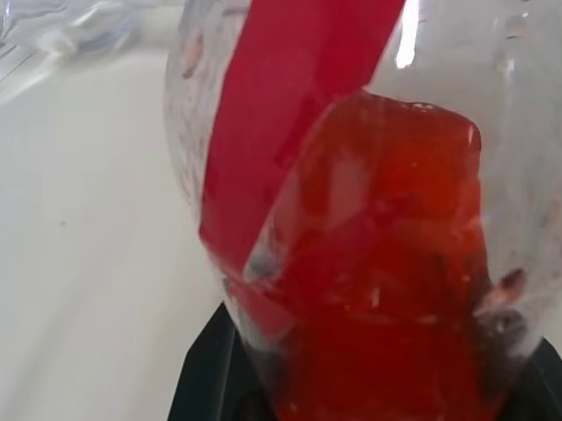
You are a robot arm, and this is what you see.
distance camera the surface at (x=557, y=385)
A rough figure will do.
I'd say 6 cm.
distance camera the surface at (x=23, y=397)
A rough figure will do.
I'd say 16 cm.
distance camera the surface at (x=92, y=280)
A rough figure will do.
I'd say 19 cm.
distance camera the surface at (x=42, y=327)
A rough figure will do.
I'd say 18 cm.
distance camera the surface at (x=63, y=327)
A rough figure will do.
I'd say 18 cm.
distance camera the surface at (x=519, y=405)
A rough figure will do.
I'd say 6 cm.
